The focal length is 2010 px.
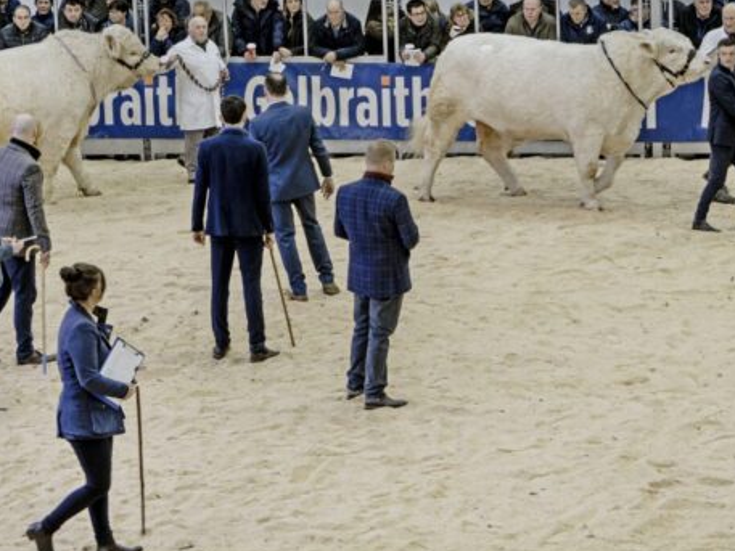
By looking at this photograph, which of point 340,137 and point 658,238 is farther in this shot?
point 340,137

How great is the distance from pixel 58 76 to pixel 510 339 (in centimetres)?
625

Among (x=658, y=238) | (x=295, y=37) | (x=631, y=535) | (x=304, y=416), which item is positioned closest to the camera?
(x=631, y=535)

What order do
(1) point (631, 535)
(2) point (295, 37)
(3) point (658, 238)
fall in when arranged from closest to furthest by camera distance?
(1) point (631, 535) < (3) point (658, 238) < (2) point (295, 37)

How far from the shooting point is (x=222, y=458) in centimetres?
1222

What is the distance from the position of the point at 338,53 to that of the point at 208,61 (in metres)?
1.75

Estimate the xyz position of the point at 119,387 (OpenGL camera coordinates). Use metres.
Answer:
(-1.23, -0.56, -10.10)

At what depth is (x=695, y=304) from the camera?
14891 mm

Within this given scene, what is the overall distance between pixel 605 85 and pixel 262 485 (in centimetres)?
678

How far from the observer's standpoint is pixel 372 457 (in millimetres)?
12123

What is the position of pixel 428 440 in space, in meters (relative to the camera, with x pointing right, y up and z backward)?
(0.38, -1.02, -12.37)

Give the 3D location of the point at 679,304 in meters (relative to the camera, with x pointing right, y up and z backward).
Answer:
(2.32, -0.22, -14.90)

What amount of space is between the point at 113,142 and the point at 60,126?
8.82ft

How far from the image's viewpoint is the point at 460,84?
58.6ft

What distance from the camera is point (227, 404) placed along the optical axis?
1321 centimetres

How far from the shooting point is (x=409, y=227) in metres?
12.4

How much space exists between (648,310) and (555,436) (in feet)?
8.58

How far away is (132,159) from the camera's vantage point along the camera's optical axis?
21.3 metres

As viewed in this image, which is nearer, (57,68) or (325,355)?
(325,355)

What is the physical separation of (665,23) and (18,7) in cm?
647

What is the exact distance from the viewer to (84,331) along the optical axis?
1014 cm

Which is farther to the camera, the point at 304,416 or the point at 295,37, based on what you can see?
the point at 295,37

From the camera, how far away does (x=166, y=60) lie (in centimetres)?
1905
